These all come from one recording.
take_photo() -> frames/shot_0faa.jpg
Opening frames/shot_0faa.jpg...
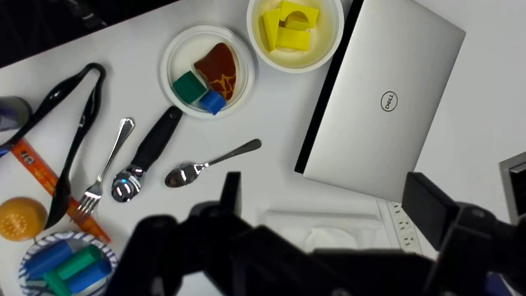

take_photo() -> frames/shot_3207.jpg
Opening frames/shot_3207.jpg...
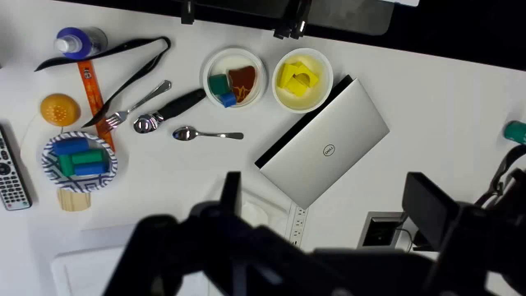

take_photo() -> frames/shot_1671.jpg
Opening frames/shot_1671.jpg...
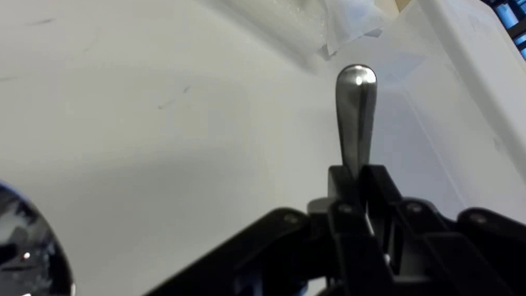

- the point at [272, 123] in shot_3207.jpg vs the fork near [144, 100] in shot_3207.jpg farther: The point at [272, 123] in shot_3207.jpg
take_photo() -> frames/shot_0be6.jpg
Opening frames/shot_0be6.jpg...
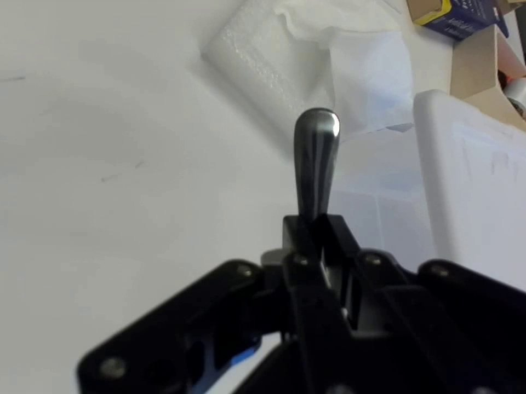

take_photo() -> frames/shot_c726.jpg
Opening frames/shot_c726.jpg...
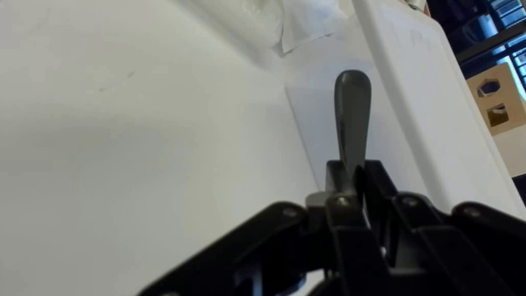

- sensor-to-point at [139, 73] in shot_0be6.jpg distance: 27.3 cm
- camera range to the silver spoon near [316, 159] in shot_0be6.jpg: 16.8 cm
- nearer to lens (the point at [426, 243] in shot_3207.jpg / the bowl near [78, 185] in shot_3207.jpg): The bowl near [78, 185] in shot_3207.jpg
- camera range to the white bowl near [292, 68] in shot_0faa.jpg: 48.3 cm
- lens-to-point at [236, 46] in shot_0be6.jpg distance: 30.7 cm
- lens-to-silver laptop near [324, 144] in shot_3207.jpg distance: 81.2 cm
